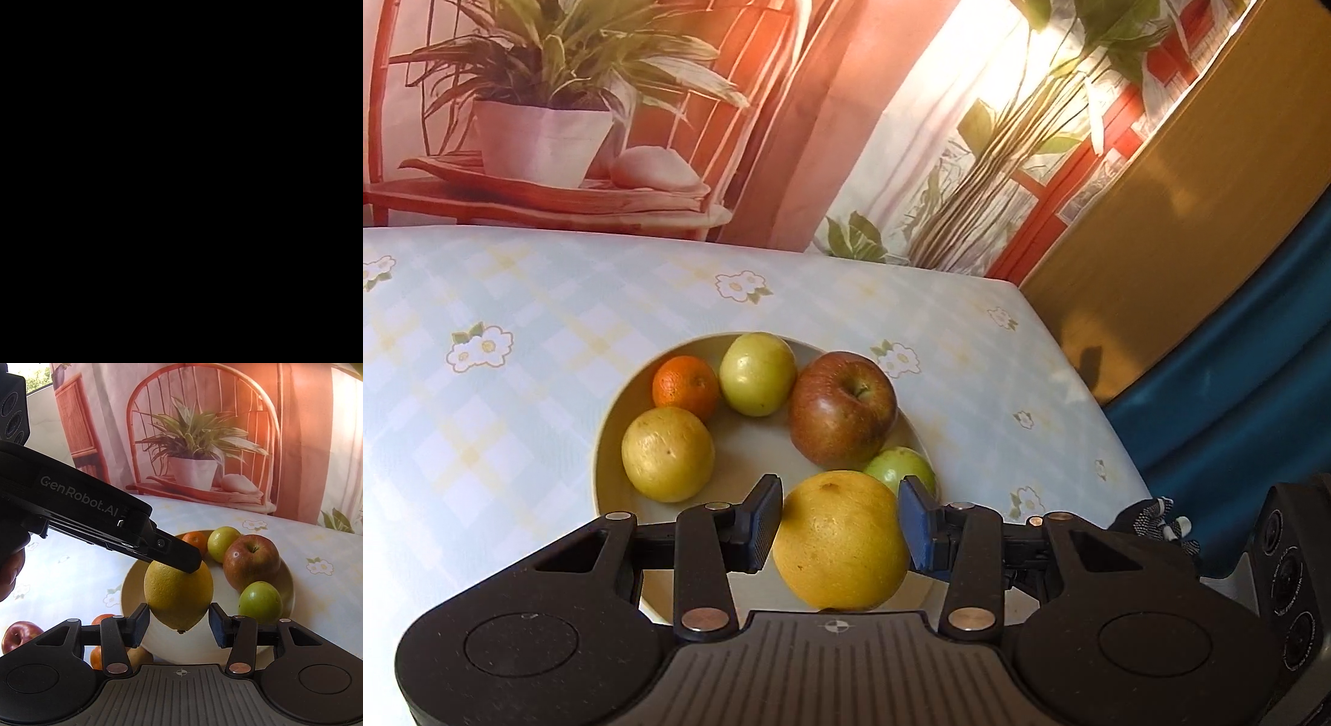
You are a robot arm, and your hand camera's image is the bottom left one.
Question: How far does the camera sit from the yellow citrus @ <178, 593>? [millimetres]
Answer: about 126 mm

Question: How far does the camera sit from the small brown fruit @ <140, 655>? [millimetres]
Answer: about 173 mm

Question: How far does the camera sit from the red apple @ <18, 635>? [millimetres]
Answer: about 162 mm

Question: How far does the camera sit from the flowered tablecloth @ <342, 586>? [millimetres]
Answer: about 216 mm

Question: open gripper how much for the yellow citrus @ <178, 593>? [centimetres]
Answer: about 4.5 cm

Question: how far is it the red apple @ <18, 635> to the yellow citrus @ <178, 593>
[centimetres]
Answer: about 18.5 cm

